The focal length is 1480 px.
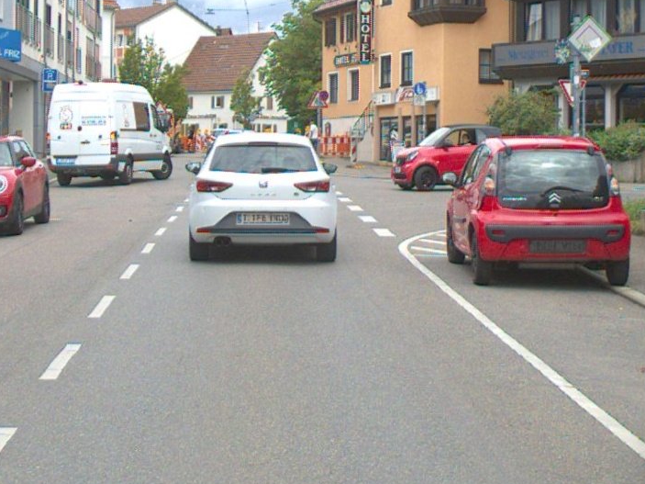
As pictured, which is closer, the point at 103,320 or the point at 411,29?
the point at 103,320

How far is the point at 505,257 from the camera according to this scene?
15.1 m

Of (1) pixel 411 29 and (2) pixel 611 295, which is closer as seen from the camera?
(2) pixel 611 295

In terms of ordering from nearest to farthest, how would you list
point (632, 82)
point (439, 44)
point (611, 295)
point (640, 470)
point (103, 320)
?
point (640, 470)
point (103, 320)
point (611, 295)
point (632, 82)
point (439, 44)

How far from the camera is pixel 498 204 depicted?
49.6 ft

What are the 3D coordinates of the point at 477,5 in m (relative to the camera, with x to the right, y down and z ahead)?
(6.09, -8.83, 57.71)

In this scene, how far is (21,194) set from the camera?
22.0 meters

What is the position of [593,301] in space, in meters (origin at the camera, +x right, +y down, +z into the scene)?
(2.56, 0.53, 14.15)

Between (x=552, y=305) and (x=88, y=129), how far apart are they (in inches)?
1044

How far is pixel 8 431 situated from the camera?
7.60 meters

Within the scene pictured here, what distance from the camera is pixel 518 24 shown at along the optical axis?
51.2 m

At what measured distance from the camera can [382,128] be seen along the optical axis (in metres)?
63.0

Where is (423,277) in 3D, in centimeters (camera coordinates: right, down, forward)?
(106, 35, 1568)

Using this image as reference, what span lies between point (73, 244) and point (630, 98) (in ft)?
124

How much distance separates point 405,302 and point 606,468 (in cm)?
644

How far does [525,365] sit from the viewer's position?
1006cm

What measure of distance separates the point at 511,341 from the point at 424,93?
38.6 metres

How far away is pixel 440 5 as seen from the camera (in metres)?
56.9

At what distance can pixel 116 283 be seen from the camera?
1470 cm

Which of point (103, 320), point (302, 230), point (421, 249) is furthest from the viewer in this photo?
point (421, 249)

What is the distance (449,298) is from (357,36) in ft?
197

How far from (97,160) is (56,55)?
35.0 m

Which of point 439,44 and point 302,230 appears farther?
point 439,44
